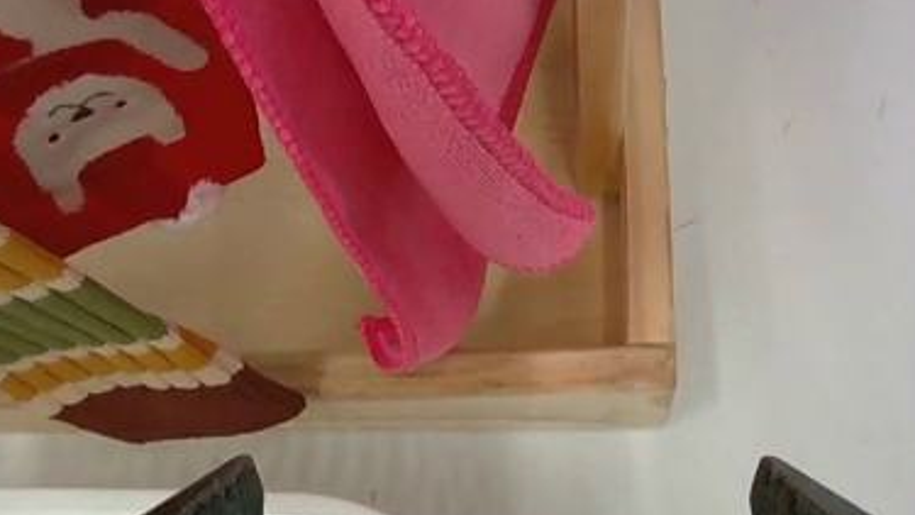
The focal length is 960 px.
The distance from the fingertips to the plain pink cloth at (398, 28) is 7 centimetres.
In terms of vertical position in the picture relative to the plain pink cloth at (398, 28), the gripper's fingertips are further down.
